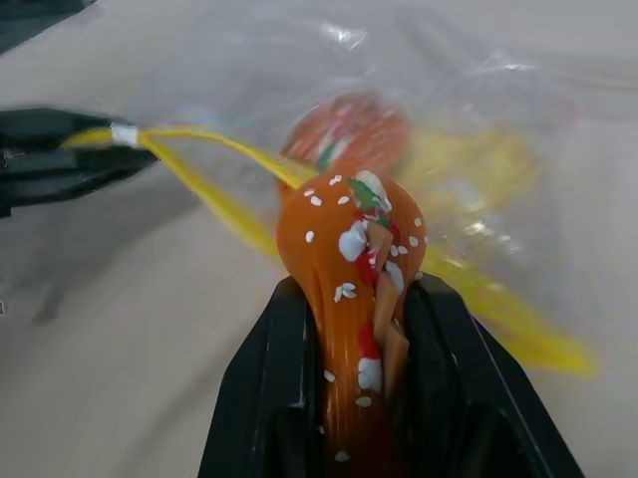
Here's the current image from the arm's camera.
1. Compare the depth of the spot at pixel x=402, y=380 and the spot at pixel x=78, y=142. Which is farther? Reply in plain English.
Between the spot at pixel x=402, y=380 and the spot at pixel x=78, y=142, the greater distance from the camera belongs to the spot at pixel x=78, y=142.
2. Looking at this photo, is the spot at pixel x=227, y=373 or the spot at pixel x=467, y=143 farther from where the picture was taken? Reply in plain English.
Of the pair the spot at pixel x=227, y=373 and the spot at pixel x=467, y=143, the one farther out is the spot at pixel x=467, y=143.
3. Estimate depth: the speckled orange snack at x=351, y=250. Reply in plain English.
The camera sees the speckled orange snack at x=351, y=250 at a depth of 3 inches.
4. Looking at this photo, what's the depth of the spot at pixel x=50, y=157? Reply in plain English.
From the look of it, the spot at pixel x=50, y=157 is 7 inches from the camera.
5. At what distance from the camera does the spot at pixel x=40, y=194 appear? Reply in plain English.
From the look of it, the spot at pixel x=40, y=194 is 7 inches from the camera.
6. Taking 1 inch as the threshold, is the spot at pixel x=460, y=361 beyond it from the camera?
yep
